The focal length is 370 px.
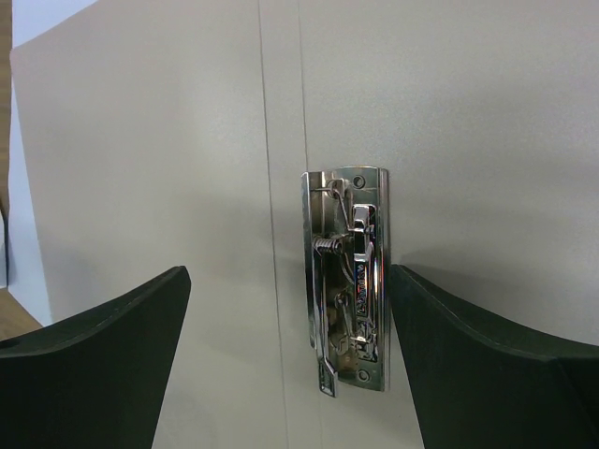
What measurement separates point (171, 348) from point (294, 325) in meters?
0.069

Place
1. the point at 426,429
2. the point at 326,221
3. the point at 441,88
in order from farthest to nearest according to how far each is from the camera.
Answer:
1. the point at 326,221
2. the point at 441,88
3. the point at 426,429

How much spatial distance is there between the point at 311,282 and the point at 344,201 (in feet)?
0.133

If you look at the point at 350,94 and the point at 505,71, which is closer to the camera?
the point at 505,71

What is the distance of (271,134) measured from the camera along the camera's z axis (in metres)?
0.172

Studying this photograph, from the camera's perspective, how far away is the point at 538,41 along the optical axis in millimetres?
116

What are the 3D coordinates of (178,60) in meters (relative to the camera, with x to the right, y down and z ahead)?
(-0.066, -0.088, 0.194)

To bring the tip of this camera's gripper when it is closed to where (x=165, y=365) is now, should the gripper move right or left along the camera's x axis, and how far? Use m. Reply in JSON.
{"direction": "left", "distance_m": 0.040}

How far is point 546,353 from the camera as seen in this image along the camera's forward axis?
0.061m

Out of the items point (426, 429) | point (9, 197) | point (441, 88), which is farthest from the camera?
point (9, 197)

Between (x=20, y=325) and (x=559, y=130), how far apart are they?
0.435m

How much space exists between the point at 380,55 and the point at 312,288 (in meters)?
0.101

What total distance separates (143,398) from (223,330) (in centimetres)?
10.2

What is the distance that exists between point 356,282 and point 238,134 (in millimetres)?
92

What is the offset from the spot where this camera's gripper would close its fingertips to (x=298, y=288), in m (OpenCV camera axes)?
(0.004, 0.010, 0.029)

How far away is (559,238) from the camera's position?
122mm

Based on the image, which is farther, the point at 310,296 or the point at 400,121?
the point at 310,296

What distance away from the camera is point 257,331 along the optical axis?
19.5 cm

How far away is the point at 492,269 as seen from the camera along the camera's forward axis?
5.25 inches

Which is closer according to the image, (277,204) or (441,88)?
(441,88)

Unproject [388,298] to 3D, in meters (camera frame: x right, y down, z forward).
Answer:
(0.036, 0.030, 0.153)

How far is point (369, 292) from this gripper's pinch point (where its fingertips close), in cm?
3.5

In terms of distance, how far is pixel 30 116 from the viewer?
277 mm

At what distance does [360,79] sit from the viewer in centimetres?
14.7

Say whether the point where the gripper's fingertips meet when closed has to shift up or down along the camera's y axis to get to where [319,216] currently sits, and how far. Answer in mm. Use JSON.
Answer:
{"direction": "up", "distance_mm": 24}

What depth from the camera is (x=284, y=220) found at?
175mm

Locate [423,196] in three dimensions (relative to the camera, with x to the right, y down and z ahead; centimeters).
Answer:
(4.7, -1.1, 14.2)
